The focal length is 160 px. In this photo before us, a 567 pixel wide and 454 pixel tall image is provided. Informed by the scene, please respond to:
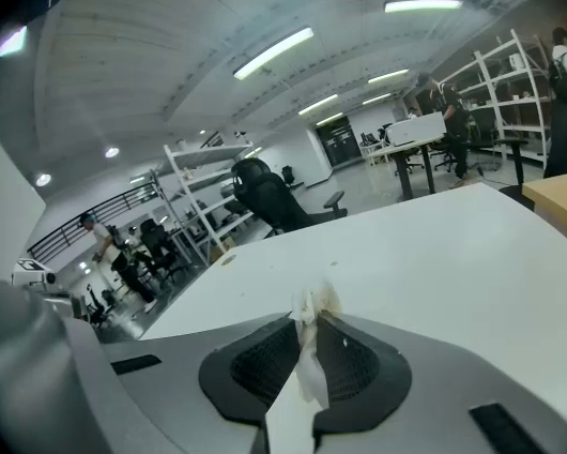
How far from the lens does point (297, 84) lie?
2.95m

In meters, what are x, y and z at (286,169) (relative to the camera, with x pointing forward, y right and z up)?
(5.767, 0.069, 2.096)

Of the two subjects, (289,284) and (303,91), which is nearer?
(289,284)

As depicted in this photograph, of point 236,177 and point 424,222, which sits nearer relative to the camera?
point 424,222

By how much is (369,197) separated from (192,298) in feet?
9.56

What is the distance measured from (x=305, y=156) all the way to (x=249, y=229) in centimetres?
331.5

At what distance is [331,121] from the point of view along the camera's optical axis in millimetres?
5040

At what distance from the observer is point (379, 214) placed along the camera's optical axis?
1.007 ft

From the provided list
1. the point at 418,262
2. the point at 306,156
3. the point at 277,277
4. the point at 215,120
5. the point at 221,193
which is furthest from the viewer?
the point at 306,156

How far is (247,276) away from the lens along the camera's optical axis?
350 millimetres

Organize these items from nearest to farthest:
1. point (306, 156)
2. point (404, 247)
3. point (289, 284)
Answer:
point (404, 247), point (289, 284), point (306, 156)

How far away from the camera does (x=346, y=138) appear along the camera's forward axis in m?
5.09

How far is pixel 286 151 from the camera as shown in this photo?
5532 millimetres

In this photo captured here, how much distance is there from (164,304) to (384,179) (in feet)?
15.35

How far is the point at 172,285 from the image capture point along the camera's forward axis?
2.57 metres

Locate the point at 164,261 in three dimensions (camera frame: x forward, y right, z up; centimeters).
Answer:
(261.4, -217.1, -59.8)

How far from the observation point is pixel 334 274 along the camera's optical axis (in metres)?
0.22

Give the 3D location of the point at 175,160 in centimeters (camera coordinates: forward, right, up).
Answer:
(197.5, -148.3, 90.6)

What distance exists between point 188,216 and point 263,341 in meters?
2.48

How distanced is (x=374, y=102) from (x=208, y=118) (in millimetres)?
5199

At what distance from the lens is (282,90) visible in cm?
308.3

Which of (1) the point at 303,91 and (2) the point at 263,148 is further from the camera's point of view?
(2) the point at 263,148

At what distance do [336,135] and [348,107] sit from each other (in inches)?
42.47
